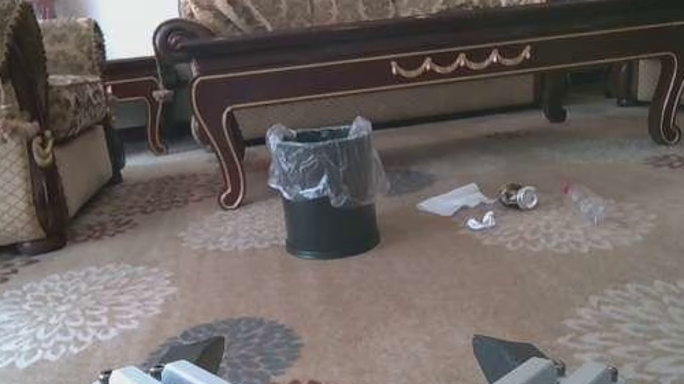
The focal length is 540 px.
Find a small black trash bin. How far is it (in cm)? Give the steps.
Position in the image: (327, 175)
Endpoints: (281, 193), (386, 185)
Apparent size = sqrt((386 - 281)^2 + (193 - 185)^2) = 105 px
Actual size: about 24.1 cm
Distance from the camera = focal length * actual size / apparent size = 540 * 24.1 / 105 = 123.9 cm
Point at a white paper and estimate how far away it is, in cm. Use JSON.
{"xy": [467, 196], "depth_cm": 149.6}
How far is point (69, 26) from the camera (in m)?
2.050
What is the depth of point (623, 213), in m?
1.281
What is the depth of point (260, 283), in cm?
112.4
